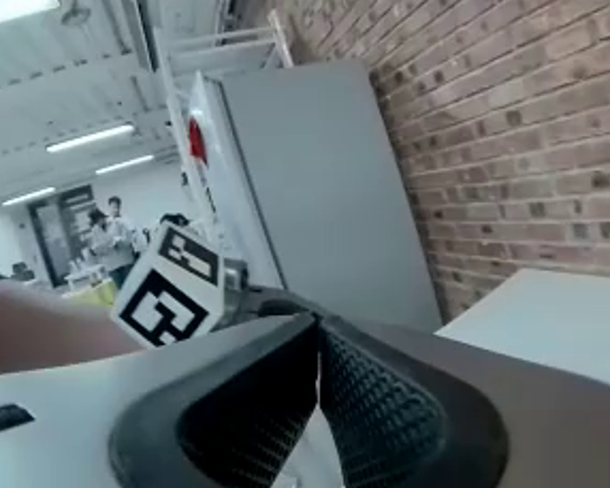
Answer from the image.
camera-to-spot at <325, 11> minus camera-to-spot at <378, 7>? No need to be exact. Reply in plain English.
The spot at <325, 11> sits 25 centimeters further back.

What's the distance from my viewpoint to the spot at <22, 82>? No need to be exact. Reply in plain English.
About 230 centimeters.

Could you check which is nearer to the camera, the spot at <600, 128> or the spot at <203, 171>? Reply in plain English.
That's the spot at <600, 128>.

